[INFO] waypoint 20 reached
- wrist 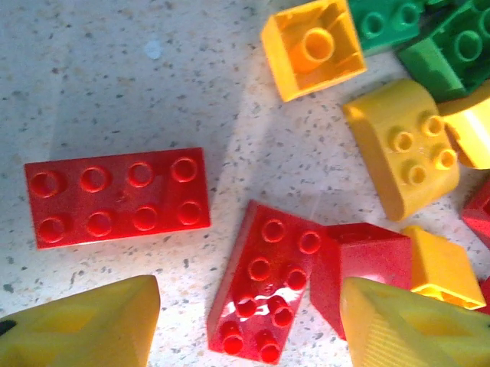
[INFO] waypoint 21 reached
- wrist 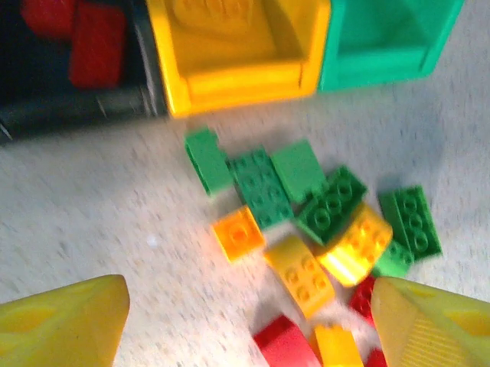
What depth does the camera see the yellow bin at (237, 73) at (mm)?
218 millimeters.

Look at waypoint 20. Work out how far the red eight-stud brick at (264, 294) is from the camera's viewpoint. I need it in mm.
119 millimeters.

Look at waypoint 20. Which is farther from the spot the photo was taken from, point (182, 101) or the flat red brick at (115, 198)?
Point (182, 101).

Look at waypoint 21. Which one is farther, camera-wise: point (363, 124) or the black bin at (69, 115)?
Point (363, 124).

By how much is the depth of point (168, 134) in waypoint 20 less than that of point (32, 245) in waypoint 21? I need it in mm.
86 millimeters.

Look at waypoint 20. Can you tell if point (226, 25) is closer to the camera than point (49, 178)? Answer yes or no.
No.

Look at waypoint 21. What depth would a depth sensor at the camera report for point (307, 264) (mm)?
232 millimeters.

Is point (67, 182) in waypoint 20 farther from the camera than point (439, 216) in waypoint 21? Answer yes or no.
No.

